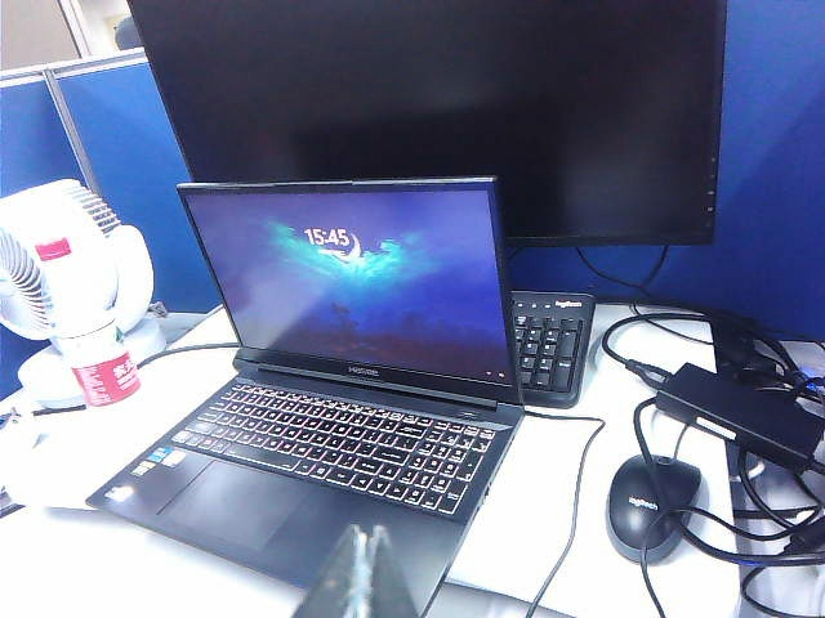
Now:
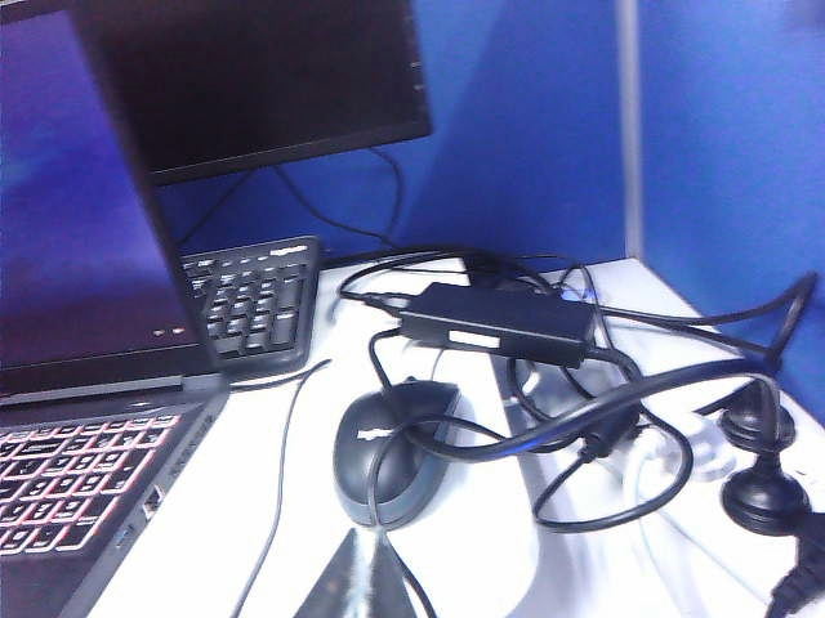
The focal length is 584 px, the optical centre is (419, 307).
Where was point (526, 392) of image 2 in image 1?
[751, 476]
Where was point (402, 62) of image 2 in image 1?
[702, 189]
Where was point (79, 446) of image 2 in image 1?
[435, 436]
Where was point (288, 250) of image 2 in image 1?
[568, 303]
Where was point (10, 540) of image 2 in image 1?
[411, 495]
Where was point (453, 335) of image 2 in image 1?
[699, 420]
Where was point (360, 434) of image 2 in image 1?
[630, 500]
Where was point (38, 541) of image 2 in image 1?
[427, 501]
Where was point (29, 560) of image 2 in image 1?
[424, 513]
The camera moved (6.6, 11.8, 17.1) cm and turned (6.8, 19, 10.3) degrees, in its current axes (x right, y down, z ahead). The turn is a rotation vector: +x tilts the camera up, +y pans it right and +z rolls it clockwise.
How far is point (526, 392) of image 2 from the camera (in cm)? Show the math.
Same point in image 1: (751, 476)
Lens distortion: small
With the camera's turn undone = (751, 476) rotated by (-6.8, -19, -10.3) degrees = (563, 487)
Parallax in y = 487 - 392 = 95 px
Pixels from centre = 487 - 307 = 180 px
Depth = (focal length · move down - pixels from centre · move ahead) / parallax = (584 · 11.8 - 180 · 17.1) / 95 = (6891.2 - 3078) / 95 = 3813.2 / 95 = 40.1 cm
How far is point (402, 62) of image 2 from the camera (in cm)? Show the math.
Same point in image 1: (702, 189)
Lens distortion: small
With the camera's turn undone = (702, 189) rotated by (-6.8, -19, -10.3) degrees = (471, 240)
Parallax in y = 240 - 62 = 178 px
Pixels from centre = 240 - 307 = -67 px
Depth = (focal length · move down - pixels from centre · move ahead) / parallax = (584 · 11.8 - (-67) · 17.1) / 178 = (6891.2 - (-1145.7)) / 178 = 8036.9 / 178 = 45.2 cm
